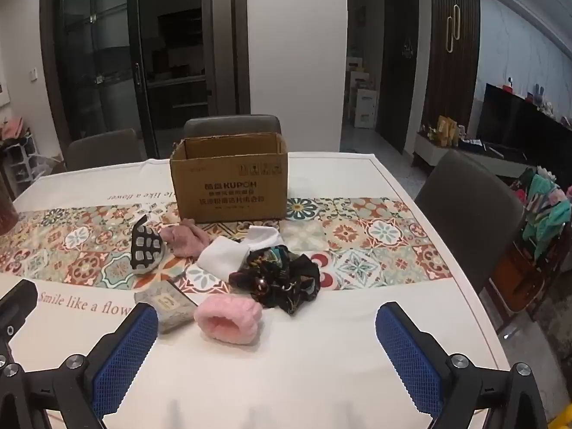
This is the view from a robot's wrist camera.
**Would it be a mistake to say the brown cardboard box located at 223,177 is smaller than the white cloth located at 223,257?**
yes

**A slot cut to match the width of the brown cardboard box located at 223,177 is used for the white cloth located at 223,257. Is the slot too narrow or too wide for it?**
too wide

